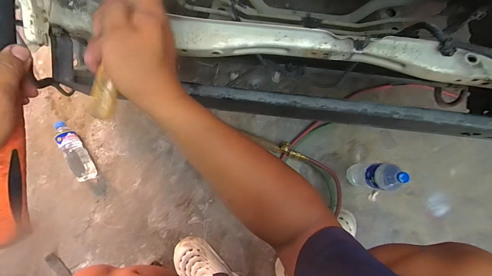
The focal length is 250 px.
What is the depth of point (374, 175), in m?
0.72
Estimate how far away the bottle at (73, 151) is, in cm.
82.2
